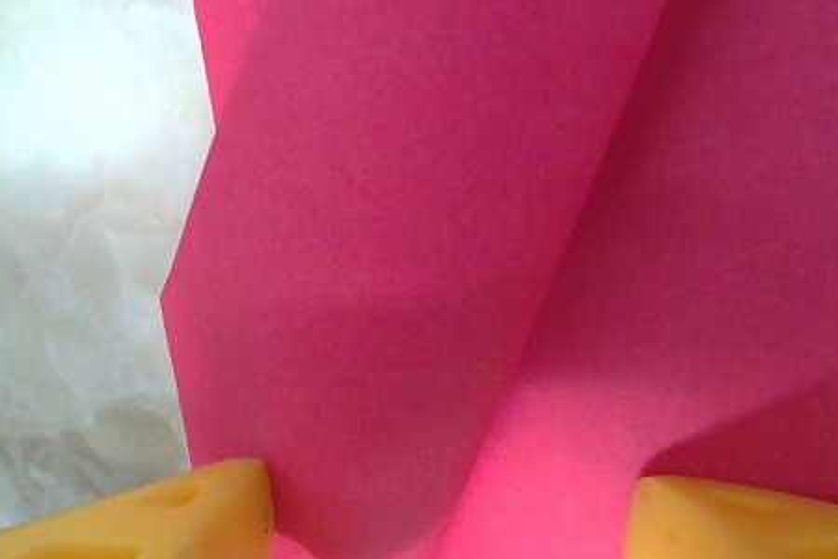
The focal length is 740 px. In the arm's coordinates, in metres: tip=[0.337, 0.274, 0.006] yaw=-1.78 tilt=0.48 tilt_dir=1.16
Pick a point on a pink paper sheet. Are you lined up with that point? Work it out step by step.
Pink paper sheet: at (794, 293)
Going straight down, the gripper lands at: (469, 489)
Offset right in the picture: about 0.033 m
Offset up in the picture: about 0.035 m
Picture right, in the arm's axes = (cos(yaw), sin(yaw)) = (cos(-1.78), sin(-1.78)) = (-0.208, -0.978)
Picture up, in the arm's axes = (-sin(yaw), cos(yaw)) = (0.978, -0.208)
Move = offset right * picture right + offset up * picture up = 0.033 * (-0.208, -0.978) + 0.035 * (0.978, -0.208) = (0.027, -0.040) m
Target = tip + move = (0.337, 0.274) + (0.027, -0.040) = (0.364, 0.234) m
Length of the move = sqrt(0.027^2 + (-0.040)^2) = 0.048 m
Lined up (within 0.02 m)? 0.048 >= 0.02, so no
